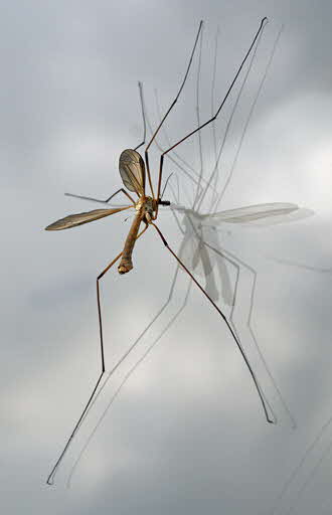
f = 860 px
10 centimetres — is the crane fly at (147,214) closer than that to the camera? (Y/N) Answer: N.
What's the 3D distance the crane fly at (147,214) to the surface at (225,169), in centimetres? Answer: The crane fly at (147,214) and the surface at (225,169) are 2 centimetres apart.
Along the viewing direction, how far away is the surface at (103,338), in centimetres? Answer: In this image, the depth of the surface at (103,338) is roughly 16 centimetres.
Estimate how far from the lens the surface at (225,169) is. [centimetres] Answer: The image puts the surface at (225,169) at a depth of 16 centimetres.
